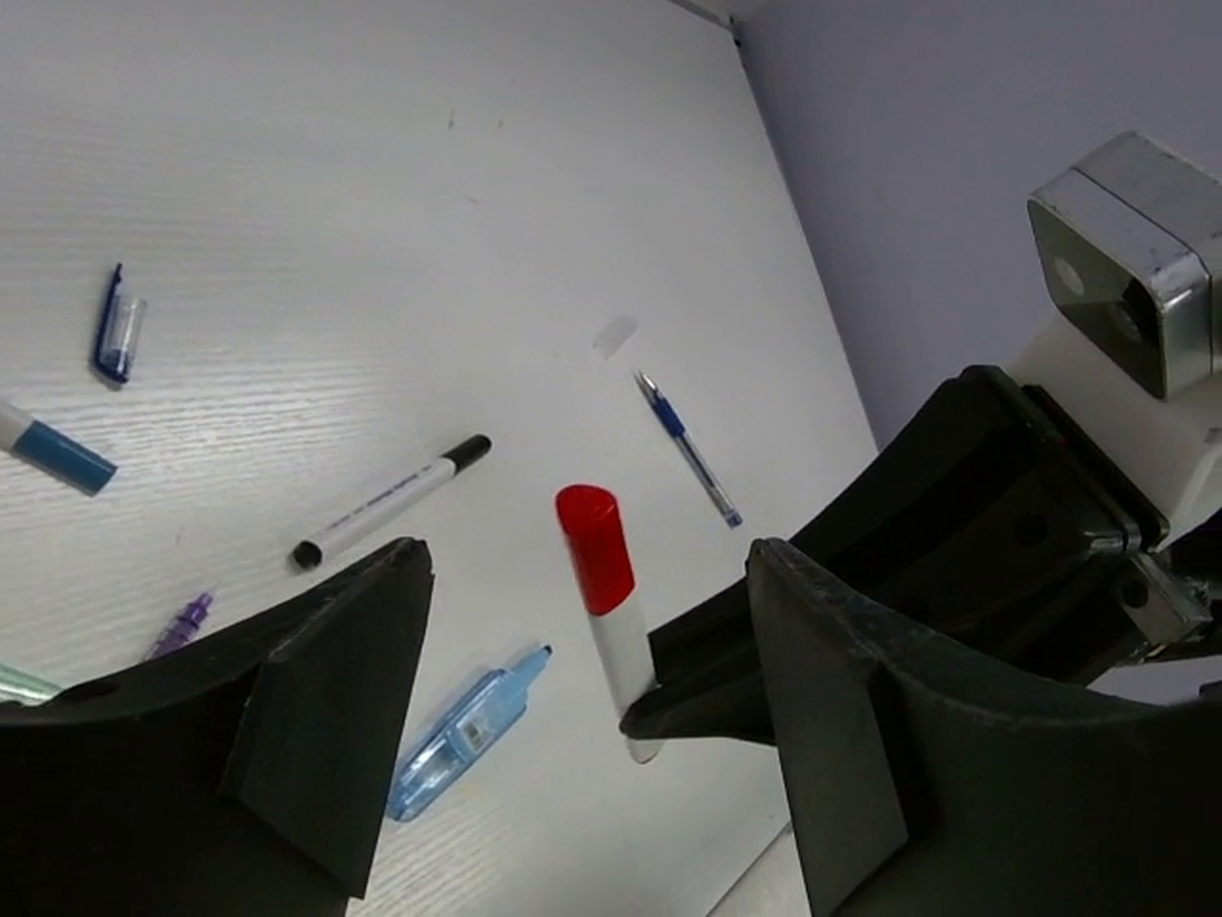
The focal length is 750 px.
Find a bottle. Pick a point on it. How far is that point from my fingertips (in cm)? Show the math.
Where the fingertips would meet: at (587, 551), depth ≈ 14.9 cm
Bottle: at (489, 707), depth ≈ 35.4 cm
Forward = object depth - fingertip depth = 35.4 - 14.9 = 20.5 cm
Right of the fingertips ≈ -5.4 cm
Down from the fingertips ≈ 9.7 cm
Distance = √(forward² + right² + down²) = √(20.5² + (-5.4)² + 9.7²) = 23.3 cm
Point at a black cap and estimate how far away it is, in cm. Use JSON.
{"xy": [468, 449], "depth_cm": 39.2}
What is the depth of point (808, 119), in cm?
83.4
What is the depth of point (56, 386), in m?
0.273
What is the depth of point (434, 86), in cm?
45.6
